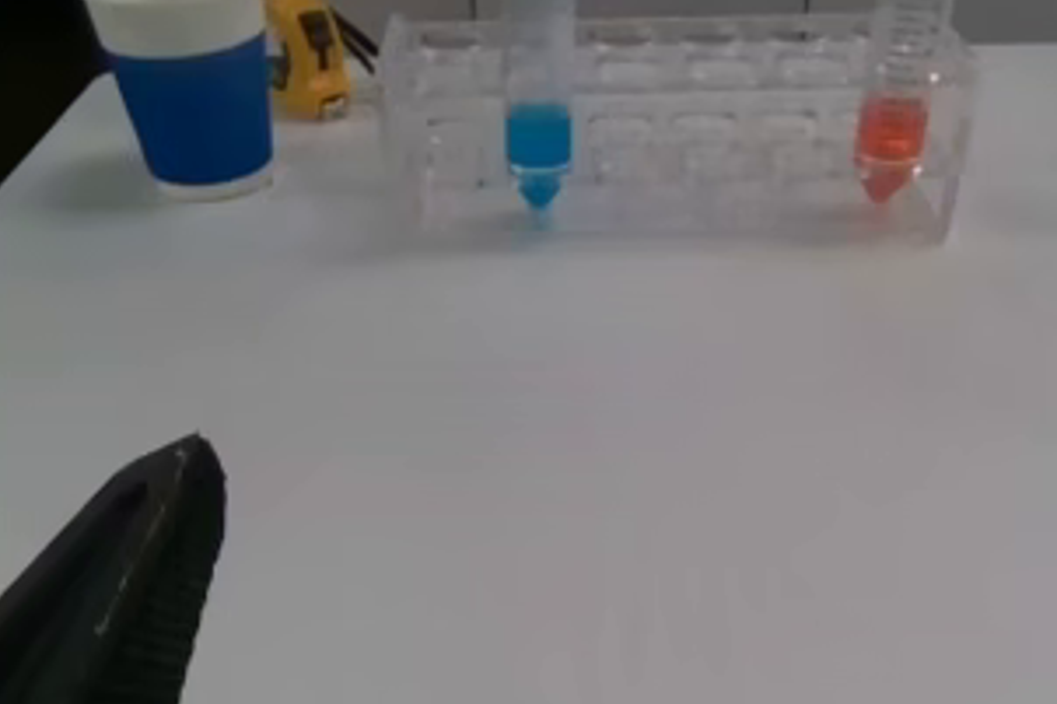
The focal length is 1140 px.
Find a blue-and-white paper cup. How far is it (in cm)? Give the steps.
Location: (173, 1)
Edge pixels: (117, 78), (264, 72)
Apparent size = √((264 − 117)² + (78 − 72)²) = 147 px
Actual size ≈ 6.2 cm
Distance = focal length × actual size / apparent size = 1140 × 6.2 / 147 = 48.1 cm
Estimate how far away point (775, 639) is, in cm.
30.7
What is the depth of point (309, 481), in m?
0.364
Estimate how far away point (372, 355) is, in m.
0.421
